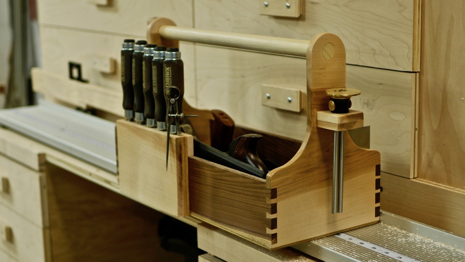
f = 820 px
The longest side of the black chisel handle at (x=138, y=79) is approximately 0.14 metres.
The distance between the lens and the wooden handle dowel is 1.30 metres.
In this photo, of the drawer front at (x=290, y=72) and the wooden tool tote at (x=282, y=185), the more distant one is the drawer front.
